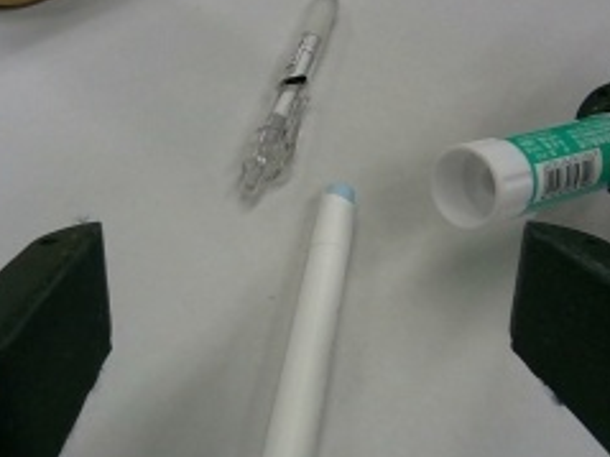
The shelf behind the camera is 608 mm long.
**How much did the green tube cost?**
I can't tell its price from the photo.

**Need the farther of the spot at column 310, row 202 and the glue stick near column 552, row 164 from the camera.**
The spot at column 310, row 202.

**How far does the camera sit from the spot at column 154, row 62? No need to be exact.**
Approximately 22 cm.

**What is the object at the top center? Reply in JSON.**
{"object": "pen"}

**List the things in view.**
Clear pen, white stick with blue tip, green-and-white tube, dark gripper fingers

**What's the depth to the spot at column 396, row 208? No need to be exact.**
Approximately 21 cm.

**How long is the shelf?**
The shelf is 608 mm long.

